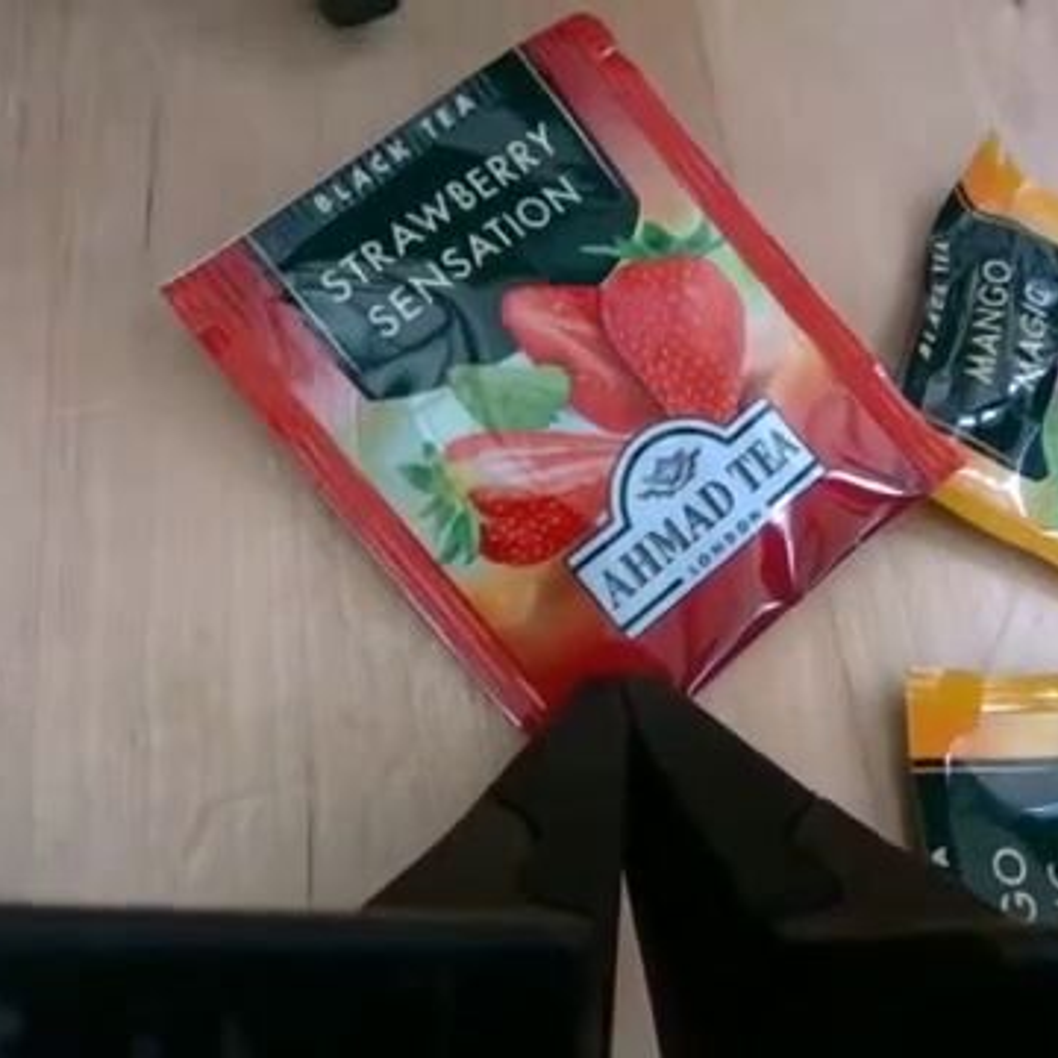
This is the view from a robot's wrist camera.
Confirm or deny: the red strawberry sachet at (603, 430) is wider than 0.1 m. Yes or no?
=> no
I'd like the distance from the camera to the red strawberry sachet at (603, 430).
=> 0.111 m
